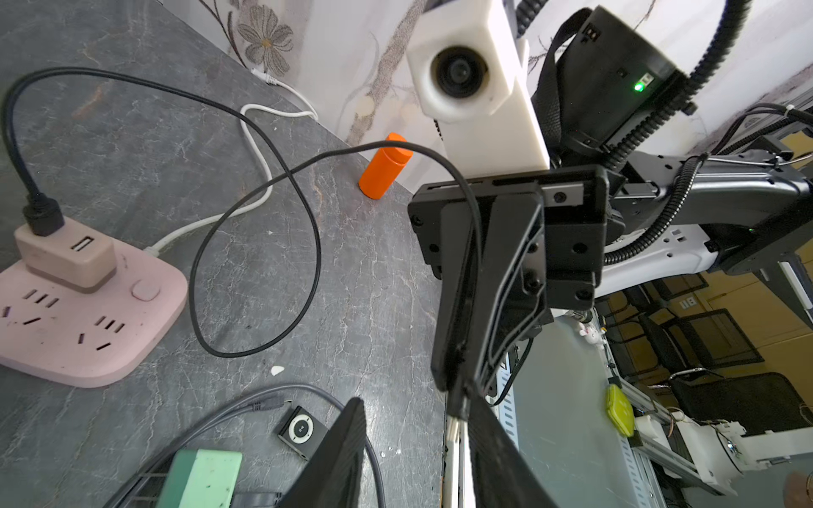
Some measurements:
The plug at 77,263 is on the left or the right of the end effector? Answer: left
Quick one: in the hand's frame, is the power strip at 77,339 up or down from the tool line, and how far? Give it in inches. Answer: down: 2.2
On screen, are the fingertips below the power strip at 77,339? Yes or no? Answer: Yes
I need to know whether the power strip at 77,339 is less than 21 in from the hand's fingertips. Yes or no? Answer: Yes
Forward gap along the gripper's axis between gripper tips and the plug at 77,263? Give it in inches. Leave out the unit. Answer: 4.2
